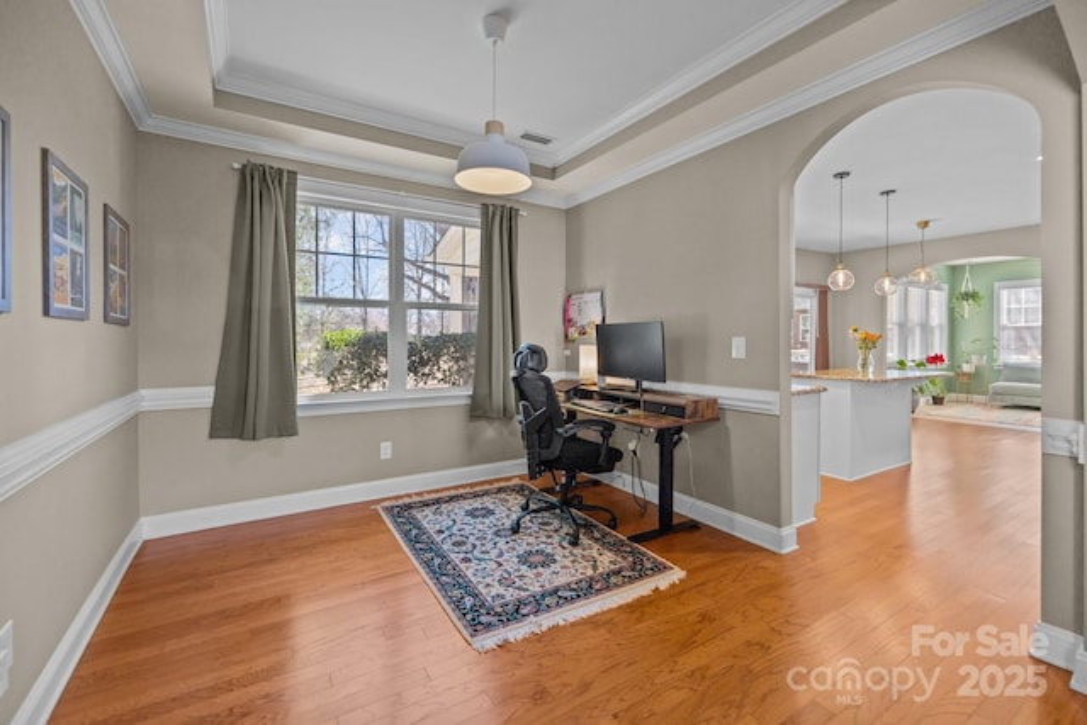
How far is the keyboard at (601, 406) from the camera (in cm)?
343.0
